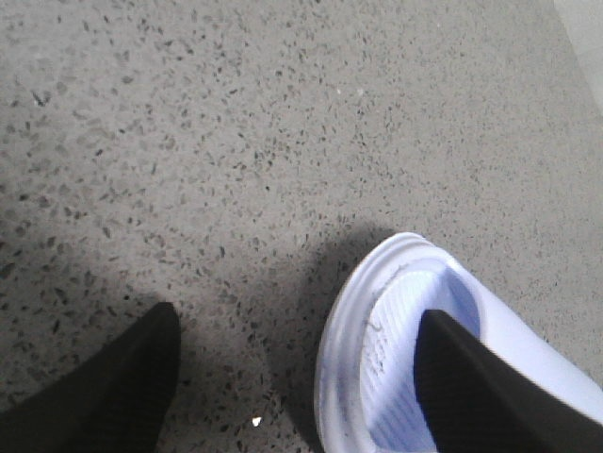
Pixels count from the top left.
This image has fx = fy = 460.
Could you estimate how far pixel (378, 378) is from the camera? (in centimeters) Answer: Pixel (378, 378) sits 15.4 centimeters from the camera.
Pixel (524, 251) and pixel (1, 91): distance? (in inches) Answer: The straight-line distance between pixel (524, 251) and pixel (1, 91) is 11.0 inches.
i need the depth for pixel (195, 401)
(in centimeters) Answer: Pixel (195, 401) sits 13.0 centimeters from the camera.
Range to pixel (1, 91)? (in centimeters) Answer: Measured from the camera, pixel (1, 91) is 10.8 centimeters away.
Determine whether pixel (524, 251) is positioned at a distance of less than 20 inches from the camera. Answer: yes
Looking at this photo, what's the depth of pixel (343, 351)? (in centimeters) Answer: Relative to the camera, pixel (343, 351) sits at a depth of 13.3 centimeters.
